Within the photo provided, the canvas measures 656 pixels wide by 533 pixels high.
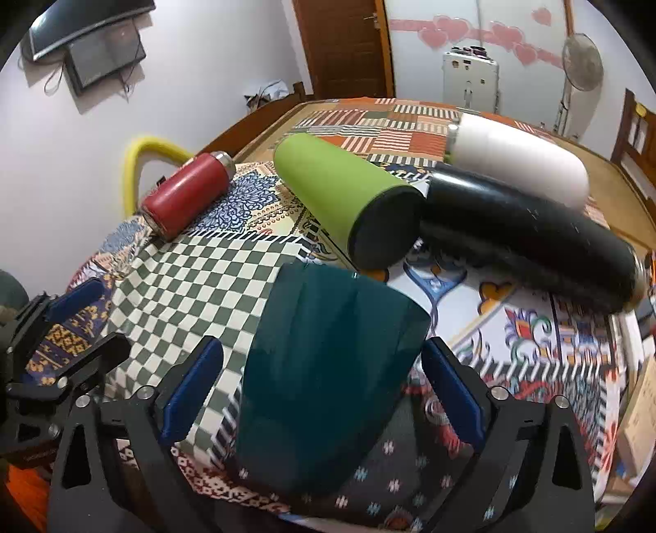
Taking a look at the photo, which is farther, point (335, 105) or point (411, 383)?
point (335, 105)

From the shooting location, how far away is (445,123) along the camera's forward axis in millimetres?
762

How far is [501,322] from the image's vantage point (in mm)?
136

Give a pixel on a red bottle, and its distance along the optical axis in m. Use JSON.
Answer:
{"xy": [189, 193], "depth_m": 0.248}

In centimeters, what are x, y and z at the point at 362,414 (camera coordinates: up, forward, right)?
(-5.3, 8.3, 1.5)

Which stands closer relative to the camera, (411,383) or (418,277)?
(411,383)

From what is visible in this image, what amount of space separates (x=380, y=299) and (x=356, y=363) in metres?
0.02

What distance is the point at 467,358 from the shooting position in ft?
0.42

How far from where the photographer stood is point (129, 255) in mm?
353

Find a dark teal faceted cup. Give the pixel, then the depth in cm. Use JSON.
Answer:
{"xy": [328, 369], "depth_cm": 8.2}

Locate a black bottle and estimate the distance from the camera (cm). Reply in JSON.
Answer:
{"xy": [529, 238], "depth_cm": 11.6}

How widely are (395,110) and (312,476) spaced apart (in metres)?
1.16

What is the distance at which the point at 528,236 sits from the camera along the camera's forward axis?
0.382 feet

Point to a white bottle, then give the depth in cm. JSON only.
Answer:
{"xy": [517, 160], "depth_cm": 13.8}

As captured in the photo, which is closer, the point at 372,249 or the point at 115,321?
the point at 372,249

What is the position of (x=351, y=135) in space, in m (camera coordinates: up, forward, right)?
(0.463, 0.767, 0.104)

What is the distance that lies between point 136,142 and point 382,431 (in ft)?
4.67

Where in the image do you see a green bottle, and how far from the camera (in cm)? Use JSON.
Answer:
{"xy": [345, 197], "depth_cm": 15.2}

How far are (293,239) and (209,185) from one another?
0.14 meters

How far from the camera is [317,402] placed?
0.08 m

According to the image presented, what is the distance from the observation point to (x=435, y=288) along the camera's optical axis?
16.2 centimetres

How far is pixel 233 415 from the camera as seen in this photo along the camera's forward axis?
0.13 meters
